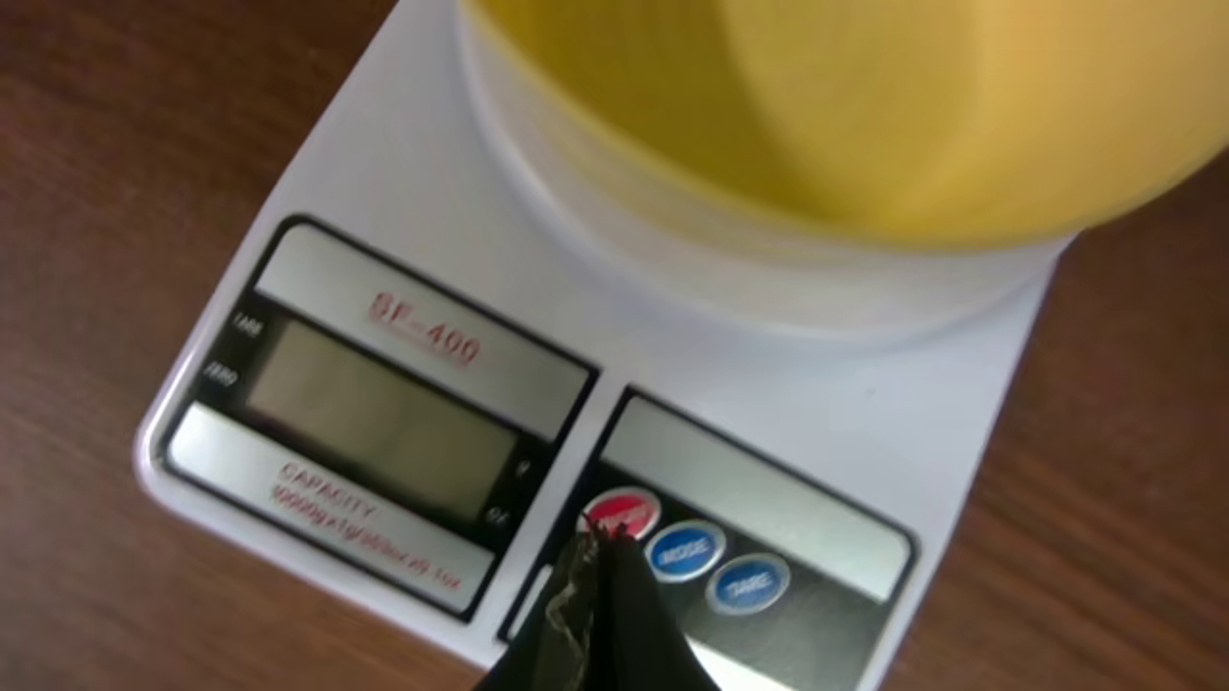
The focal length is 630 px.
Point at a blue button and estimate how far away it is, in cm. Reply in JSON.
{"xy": [684, 549], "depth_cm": 12.2}
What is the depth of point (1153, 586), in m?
0.15
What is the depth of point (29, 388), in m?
0.13
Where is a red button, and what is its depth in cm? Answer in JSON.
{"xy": [625, 507], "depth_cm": 12.2}
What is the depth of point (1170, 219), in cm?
16.9
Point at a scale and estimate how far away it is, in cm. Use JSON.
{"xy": [436, 392], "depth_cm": 12.1}
